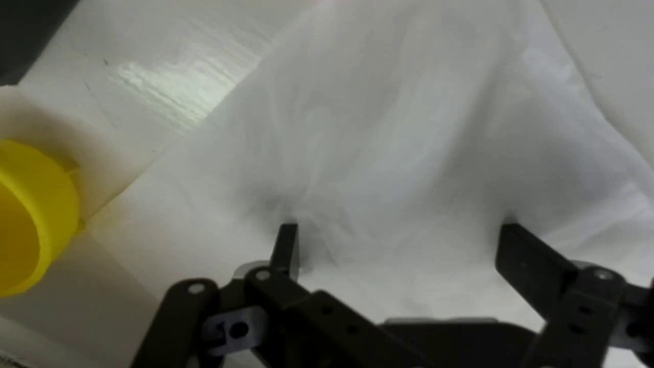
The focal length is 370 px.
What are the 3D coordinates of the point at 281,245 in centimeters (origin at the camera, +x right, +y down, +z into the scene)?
(-1.8, 2.2, 13.7)

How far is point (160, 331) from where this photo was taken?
0.295 ft

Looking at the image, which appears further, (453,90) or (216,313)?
(453,90)

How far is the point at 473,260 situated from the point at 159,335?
125 millimetres

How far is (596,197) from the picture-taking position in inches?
5.75

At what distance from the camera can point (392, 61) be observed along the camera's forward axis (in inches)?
5.20

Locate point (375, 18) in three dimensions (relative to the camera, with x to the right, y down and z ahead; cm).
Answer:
(1.6, -5.7, 12.7)

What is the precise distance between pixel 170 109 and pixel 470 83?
0.112 m

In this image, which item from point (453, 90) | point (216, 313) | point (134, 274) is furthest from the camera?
point (134, 274)

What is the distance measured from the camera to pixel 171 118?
147 millimetres

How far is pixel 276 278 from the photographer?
0.373 ft

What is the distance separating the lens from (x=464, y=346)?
3.44 inches

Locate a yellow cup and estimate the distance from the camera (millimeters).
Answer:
(38, 220), 128 millimeters

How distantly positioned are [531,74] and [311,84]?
0.077 meters

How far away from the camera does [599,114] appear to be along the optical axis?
0.439ft

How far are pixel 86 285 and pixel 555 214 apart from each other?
0.706 feet

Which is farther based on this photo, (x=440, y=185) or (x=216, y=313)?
(x=440, y=185)

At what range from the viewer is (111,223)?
168mm
